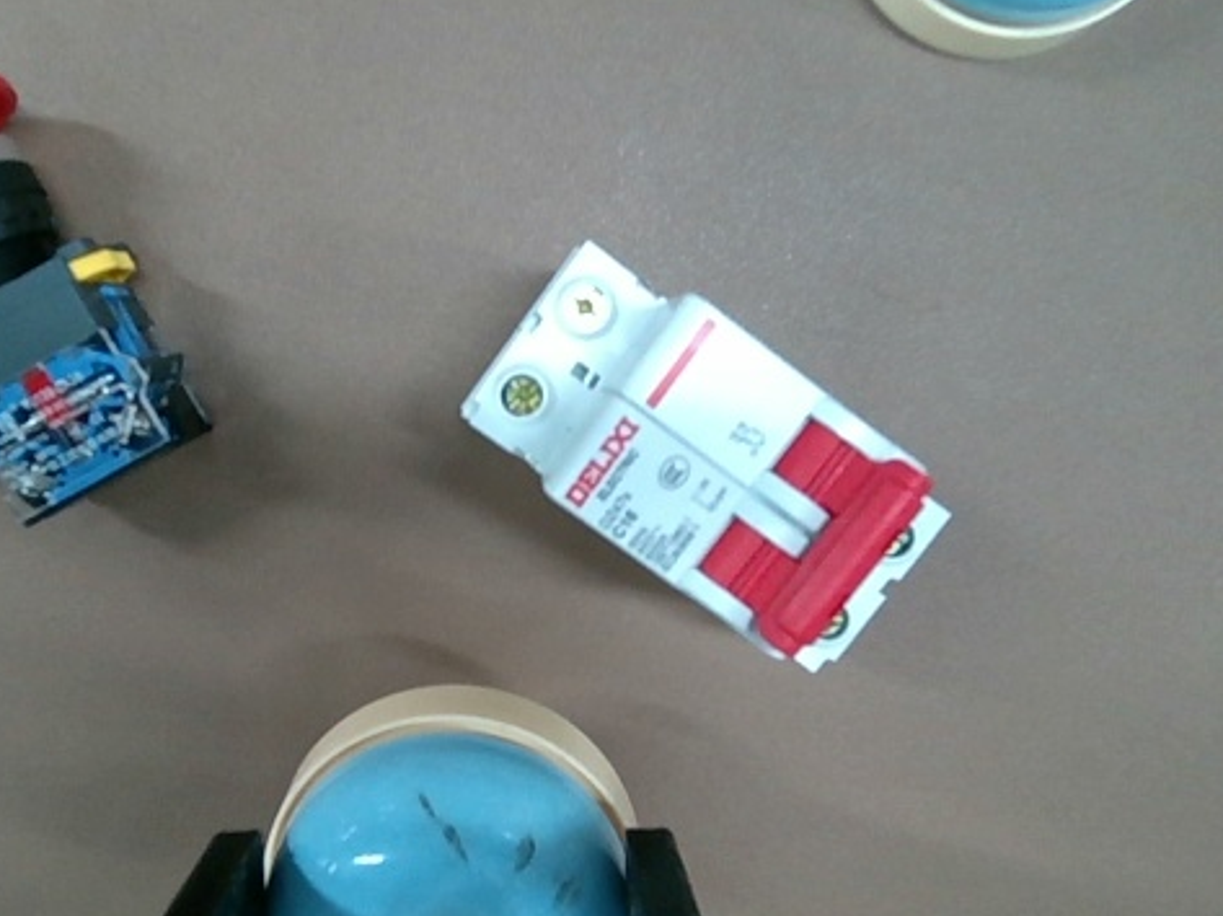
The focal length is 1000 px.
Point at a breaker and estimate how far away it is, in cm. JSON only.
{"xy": [670, 430], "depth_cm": 14.2}
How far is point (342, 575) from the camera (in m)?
0.213
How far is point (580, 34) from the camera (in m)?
0.195
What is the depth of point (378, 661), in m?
0.215
